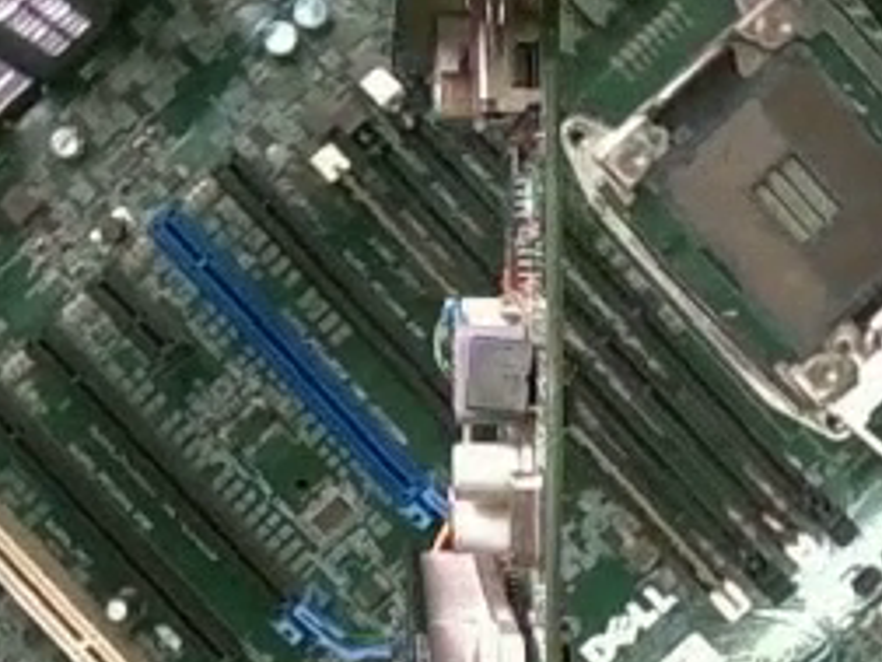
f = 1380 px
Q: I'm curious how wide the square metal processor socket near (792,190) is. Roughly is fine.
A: About 2 in.
